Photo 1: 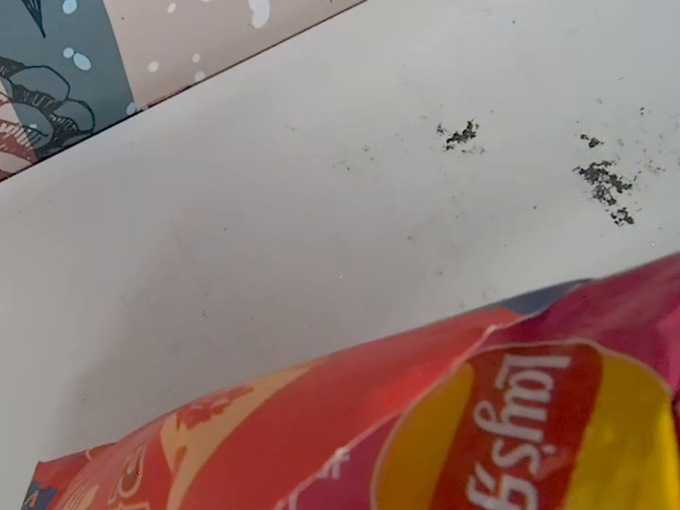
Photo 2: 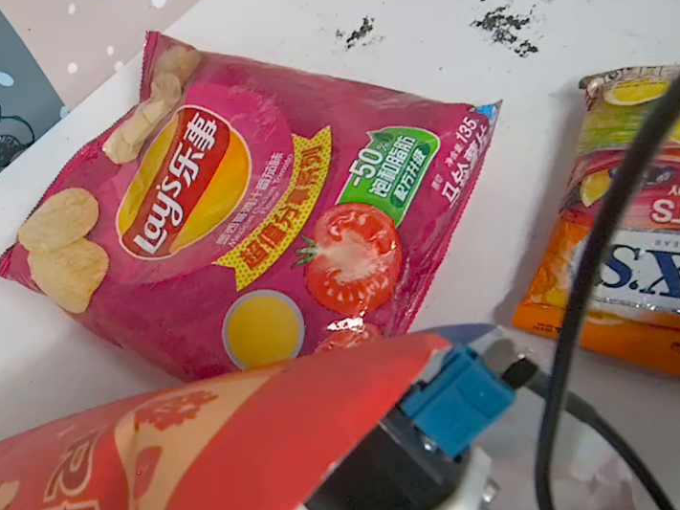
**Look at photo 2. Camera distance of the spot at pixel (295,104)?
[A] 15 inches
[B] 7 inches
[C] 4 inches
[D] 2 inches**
[A]

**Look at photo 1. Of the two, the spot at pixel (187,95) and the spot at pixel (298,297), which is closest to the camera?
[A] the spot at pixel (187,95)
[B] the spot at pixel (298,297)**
[B]

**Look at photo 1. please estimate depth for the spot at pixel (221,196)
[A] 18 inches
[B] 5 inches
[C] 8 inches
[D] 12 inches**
[A]

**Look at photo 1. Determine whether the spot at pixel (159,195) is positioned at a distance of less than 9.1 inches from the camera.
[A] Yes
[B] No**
[B]

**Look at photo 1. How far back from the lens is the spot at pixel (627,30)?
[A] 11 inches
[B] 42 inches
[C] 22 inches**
[C]

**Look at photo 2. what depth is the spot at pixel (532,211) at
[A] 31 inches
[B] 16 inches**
[B]

